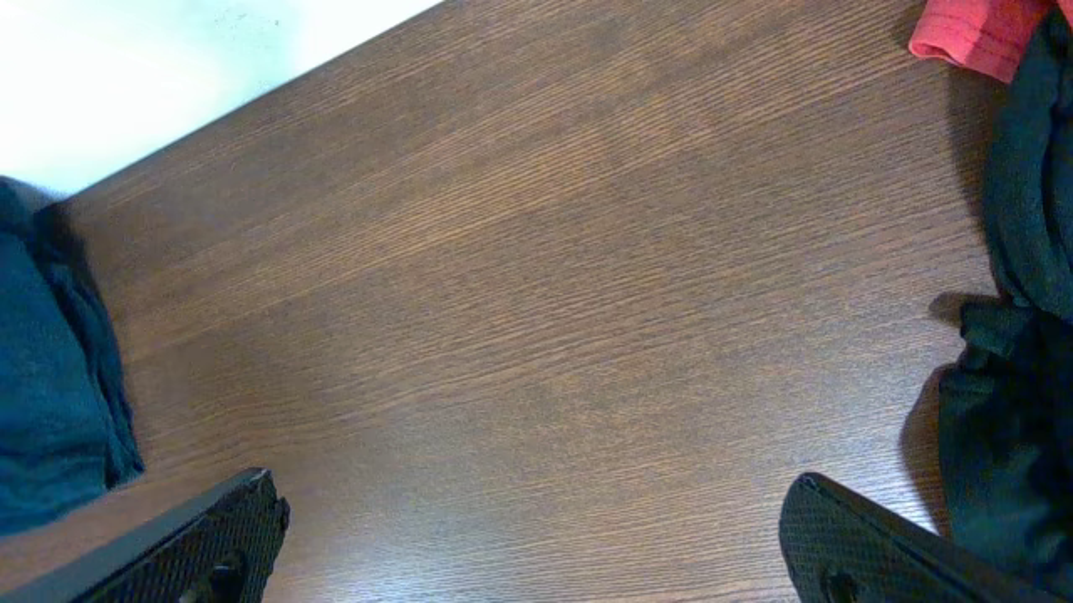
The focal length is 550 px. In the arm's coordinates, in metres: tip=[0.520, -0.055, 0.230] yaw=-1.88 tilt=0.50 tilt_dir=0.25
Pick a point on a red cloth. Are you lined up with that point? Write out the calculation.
Red cloth: at (974, 32)
Spot straight below the gripper: (645, 355)
Offset right in the picture ≈ 0.159 m
Offset up in the picture ≈ 0.167 m
Picture right, in the arm's axes = (cos(yaw), sin(yaw)) = (cos(-1.88), sin(-1.88)) = (-0.304, -0.953)
Picture up, in the arm's axes = (-sin(yaw), cos(yaw)) = (0.953, -0.304)
Move = offset right × picture right + offset up × picture up = 0.159 × (-0.304, -0.953) + 0.167 × (0.953, -0.304) = (0.111, -0.202) m
New position = tip + move = (0.520, -0.055) + (0.111, -0.202) = (0.631, -0.257) m
Distance to move = √(0.111² + (-0.202)²) = 0.230 m
Lined up (within 0.02 m)? 0.230 ≥ 0.02, so no
